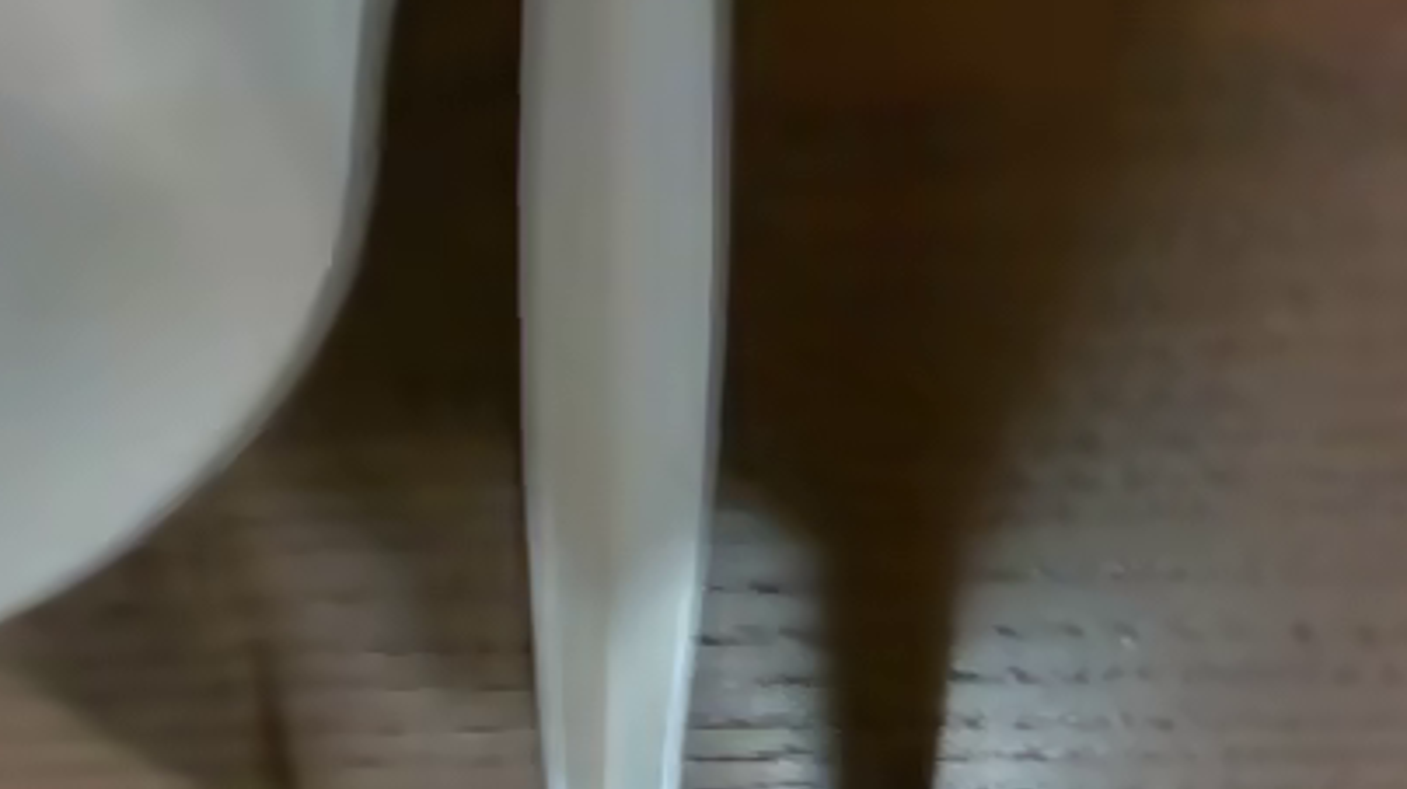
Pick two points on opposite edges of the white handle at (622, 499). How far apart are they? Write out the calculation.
Real size ≈ 1.2 cm
Edges: (527, 497), (712, 501)
Apparent size = sqrt((712 - 527)^2 + (501 - 497)^2) = 185 px
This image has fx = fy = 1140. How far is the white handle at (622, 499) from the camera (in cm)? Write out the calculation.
Distance = focal length * real size / apparent size = 1140 * 1.2 / 185 = 7.4 cm
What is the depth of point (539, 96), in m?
0.06
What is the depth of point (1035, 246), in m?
0.07
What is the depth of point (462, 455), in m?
0.08
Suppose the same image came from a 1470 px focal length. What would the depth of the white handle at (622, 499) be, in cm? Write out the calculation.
Distance = focal length * real size / apparent size = 1470 * 1.2 / 185 = 9.5 cm
